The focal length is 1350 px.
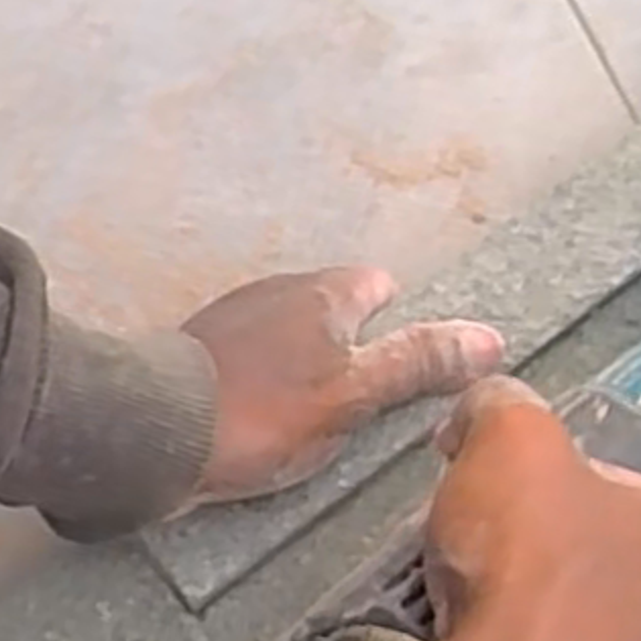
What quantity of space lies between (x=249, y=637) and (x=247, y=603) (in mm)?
11

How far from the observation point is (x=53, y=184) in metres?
0.512

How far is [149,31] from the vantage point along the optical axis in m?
0.538

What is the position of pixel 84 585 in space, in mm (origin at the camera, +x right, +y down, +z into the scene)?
(-75, 84, 420)

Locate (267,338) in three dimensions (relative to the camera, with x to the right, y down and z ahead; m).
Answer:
(-0.016, 0.006, 0.402)

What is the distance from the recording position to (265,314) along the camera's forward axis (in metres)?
0.409

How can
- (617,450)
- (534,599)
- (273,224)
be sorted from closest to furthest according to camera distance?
(534,599), (617,450), (273,224)

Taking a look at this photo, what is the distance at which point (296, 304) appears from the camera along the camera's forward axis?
41.2 cm

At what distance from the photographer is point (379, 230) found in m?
0.516

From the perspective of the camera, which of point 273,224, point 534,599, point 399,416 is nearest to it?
point 534,599

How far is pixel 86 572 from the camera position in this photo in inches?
16.60

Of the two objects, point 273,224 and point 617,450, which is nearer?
point 617,450

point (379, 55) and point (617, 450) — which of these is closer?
point (617, 450)

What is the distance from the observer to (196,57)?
1.751ft

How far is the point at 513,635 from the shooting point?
27.8 centimetres

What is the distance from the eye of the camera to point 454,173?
52.6 centimetres

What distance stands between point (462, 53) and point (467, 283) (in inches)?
5.23

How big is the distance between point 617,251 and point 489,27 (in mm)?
134

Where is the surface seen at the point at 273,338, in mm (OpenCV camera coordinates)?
(-14, 6, 402)

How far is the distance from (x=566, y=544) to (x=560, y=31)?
12.23 inches

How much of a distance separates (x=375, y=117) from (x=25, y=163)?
13.7cm

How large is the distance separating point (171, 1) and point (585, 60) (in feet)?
0.544
